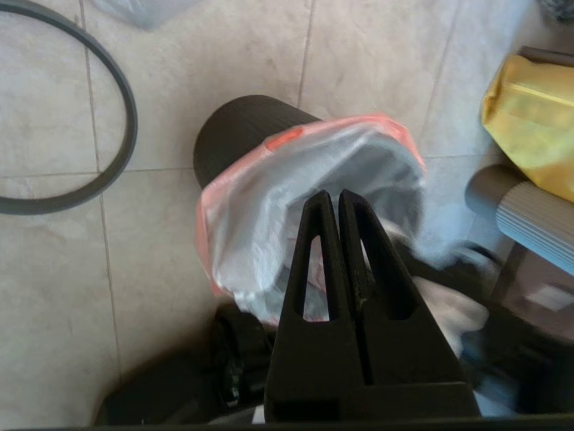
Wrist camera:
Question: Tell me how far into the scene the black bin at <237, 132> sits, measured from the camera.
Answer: ~49.9 cm.

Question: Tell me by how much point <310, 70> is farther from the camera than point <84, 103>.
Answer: ~11.6 cm.

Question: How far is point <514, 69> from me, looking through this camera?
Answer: ~77.1 cm.

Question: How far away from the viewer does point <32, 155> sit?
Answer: ~51.5 cm.

